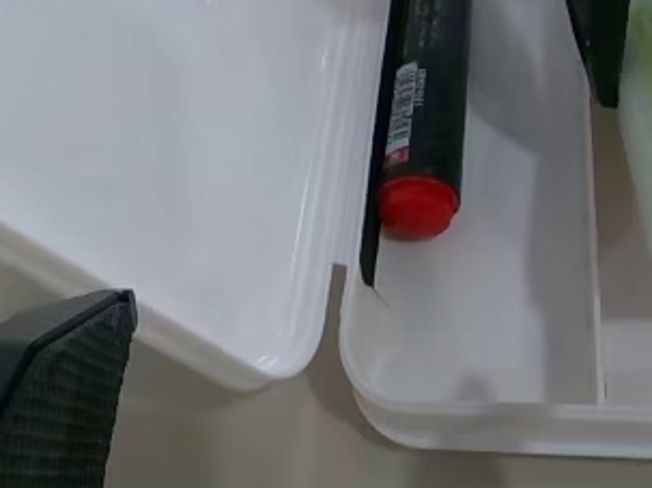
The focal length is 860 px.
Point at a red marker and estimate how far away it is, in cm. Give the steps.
Location: (422, 50)
Endpoints: (402, 44), (467, 48)
Size in pixels = √((467 − 402)² + (48 − 44)²) = 65 px
Actual size ≈ 1.6 cm
Distance from the camera = focal length × actual size ÷ size in pixels = 860 × 1.6 ÷ 65 = 21.2 cm
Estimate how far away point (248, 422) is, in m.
0.181
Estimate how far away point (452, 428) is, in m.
0.162
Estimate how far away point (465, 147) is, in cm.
20.5
